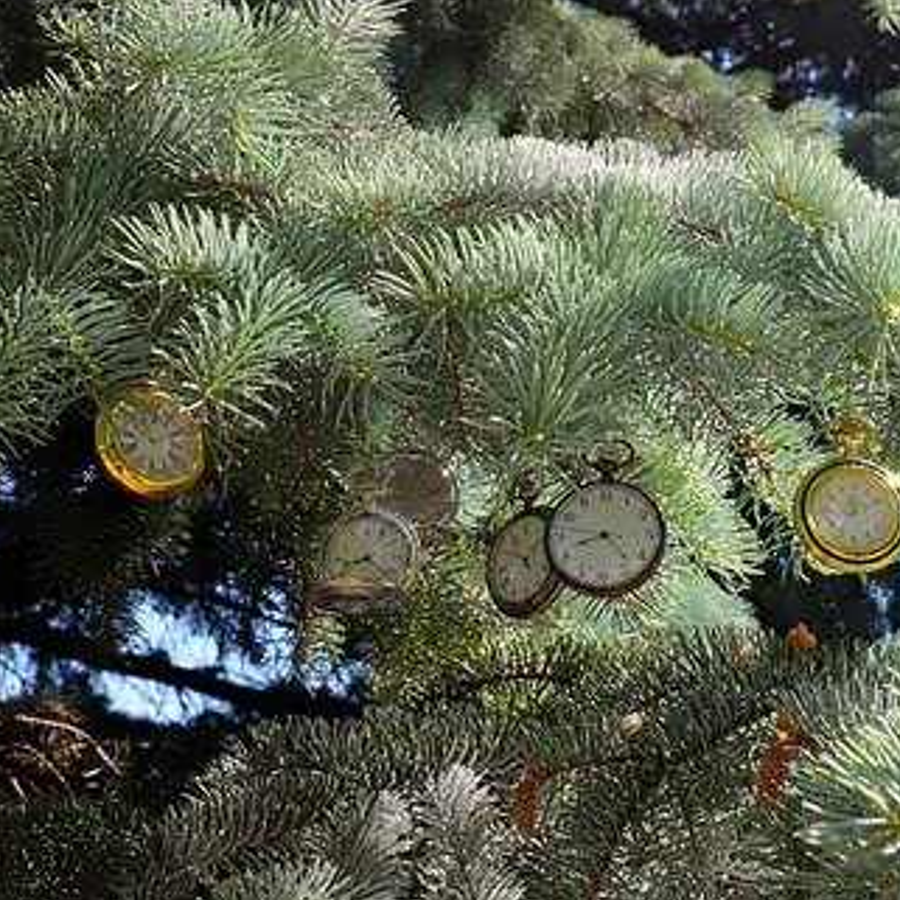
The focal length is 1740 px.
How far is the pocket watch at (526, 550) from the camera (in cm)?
106.5
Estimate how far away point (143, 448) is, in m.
0.910
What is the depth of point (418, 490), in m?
1.062
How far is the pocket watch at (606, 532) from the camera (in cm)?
99.2
